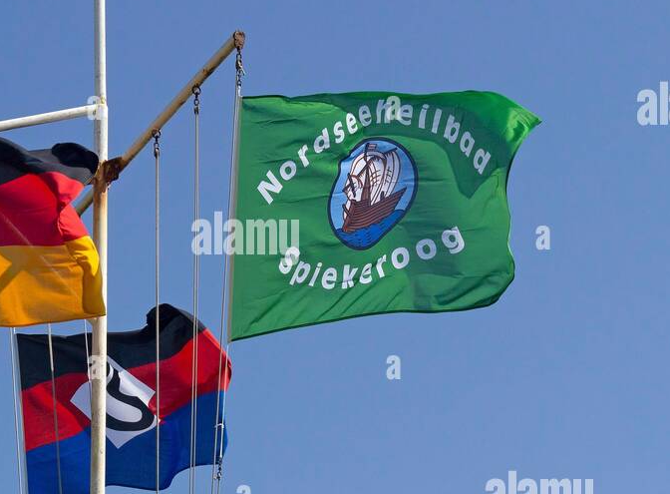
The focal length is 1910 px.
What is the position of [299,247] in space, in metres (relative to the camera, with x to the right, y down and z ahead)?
(-0.51, 0.00, 27.73)

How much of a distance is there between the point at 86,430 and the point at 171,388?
1.59 metres

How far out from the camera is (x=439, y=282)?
2827 cm

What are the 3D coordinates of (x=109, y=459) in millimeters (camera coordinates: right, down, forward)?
(-3736, 3517, 31498)

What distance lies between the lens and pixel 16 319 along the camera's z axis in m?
27.1

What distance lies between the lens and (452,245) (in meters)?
28.5

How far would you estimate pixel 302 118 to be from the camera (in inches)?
1114

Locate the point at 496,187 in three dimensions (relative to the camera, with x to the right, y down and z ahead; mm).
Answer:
(2431, -903, 29092)

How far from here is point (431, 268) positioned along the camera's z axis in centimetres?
2827

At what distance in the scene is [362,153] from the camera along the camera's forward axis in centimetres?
2866

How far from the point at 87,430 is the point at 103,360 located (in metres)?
3.25

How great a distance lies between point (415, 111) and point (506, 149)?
1.51 metres

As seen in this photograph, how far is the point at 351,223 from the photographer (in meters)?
28.1

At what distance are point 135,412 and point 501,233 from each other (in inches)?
281

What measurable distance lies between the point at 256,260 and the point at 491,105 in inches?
181

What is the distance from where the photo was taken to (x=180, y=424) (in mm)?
31643

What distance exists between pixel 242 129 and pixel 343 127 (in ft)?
5.56

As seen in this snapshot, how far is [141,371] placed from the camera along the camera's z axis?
105 ft
